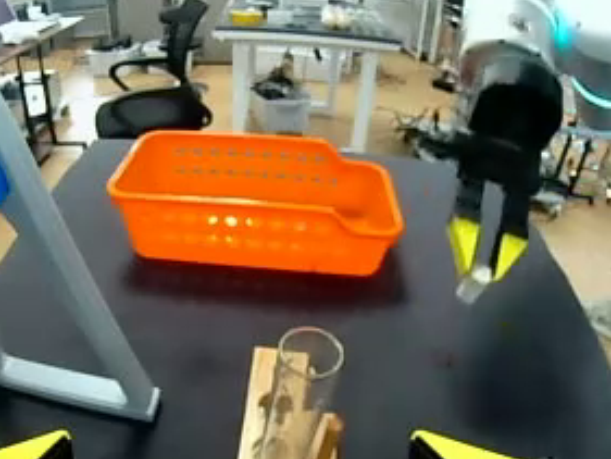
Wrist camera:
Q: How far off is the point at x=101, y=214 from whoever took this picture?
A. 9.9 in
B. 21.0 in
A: B
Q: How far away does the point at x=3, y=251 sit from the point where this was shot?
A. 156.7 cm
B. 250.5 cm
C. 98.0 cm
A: A
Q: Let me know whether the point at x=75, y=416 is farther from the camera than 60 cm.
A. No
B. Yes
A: A
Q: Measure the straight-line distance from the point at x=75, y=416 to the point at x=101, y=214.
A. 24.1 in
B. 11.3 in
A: B
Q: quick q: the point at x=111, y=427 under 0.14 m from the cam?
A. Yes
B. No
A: B
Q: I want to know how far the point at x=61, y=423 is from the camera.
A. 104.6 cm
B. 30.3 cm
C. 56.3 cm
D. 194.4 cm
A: B
